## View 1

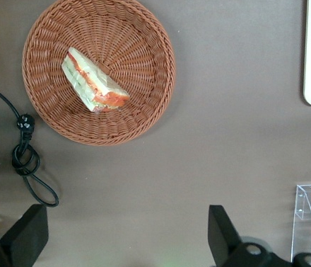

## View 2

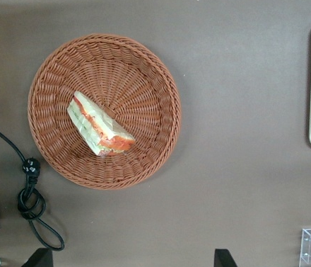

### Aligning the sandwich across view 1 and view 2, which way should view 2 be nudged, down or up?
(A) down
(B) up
B

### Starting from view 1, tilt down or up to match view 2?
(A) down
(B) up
B

